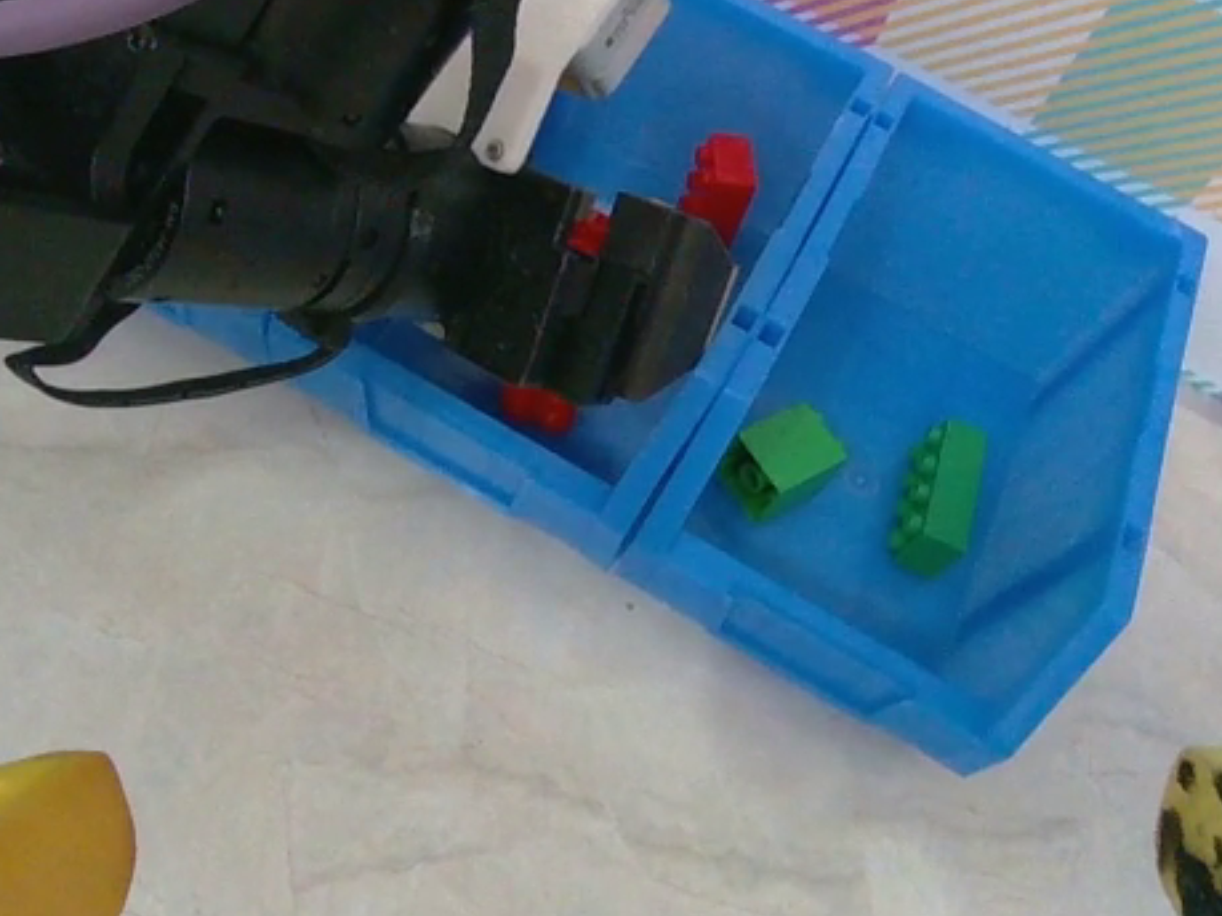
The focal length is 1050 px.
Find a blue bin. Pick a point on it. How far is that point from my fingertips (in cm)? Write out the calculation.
Where the fingertips would meet: pixel (646, 808), depth ≈ 9.3 cm
Blue bin: pixel (975, 283), depth ≈ 50.2 cm
Ahead = object depth − fingertip depth = 50.2 − 9.3 = 40.9 cm
Right of the fingertips ≈ 16.5 cm
Down from the fingertips ≈ -9.8 cm
Distance = √(ahead² + right² + down²) = √(40.9² + 16.5² + (-9.8)²) = 45.2 cm
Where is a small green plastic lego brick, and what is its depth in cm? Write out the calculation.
Location: (786, 456)
Edge pixels: (735, 494), (826, 428)
Apparent size = √((826 − 735)² + (494 − 428)²) = 112 px
Actual size ≈ 4.8 cm
Distance = focal length × actual size / apparent size = 1050 × 4.8 / 112 = 45.0 cm
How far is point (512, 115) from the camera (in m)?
0.304
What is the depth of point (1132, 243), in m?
0.452
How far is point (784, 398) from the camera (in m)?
0.489
